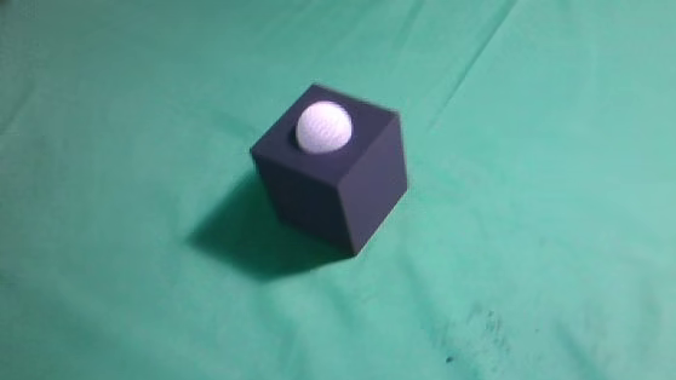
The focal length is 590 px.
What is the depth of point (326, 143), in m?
0.418
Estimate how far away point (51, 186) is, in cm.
57.0
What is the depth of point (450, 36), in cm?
62.0
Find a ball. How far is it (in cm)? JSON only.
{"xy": [325, 128], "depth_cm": 41.6}
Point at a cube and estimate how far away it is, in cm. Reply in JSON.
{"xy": [334, 162], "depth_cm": 41.6}
